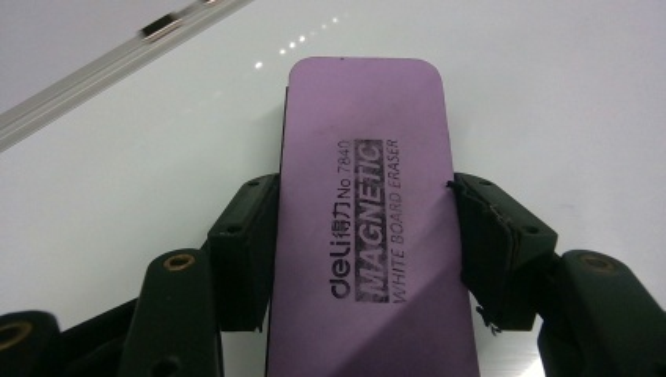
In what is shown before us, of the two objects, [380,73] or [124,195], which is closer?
[380,73]

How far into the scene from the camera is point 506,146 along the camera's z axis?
131 millimetres

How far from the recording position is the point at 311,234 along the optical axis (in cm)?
8.3

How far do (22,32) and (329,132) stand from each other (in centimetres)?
19.7

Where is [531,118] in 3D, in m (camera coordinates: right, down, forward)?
(0.079, -0.028, 0.135)

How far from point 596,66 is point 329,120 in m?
0.126

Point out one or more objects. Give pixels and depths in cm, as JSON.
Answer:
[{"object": "purple rectangular magnetic whiteboard eraser", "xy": [366, 228], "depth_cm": 8.4}]

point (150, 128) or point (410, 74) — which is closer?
point (410, 74)

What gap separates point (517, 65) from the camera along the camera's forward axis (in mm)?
145

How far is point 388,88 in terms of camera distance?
9.9 cm

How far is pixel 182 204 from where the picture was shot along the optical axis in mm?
130

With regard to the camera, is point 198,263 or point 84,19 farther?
point 84,19

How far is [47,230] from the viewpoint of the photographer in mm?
130

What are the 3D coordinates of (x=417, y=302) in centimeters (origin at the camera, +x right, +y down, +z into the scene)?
(1.9, 2.6, 7.8)

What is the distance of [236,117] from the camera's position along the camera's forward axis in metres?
0.143

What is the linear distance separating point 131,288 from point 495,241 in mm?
118

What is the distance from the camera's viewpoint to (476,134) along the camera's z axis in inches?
5.26

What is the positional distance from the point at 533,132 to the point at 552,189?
24 millimetres
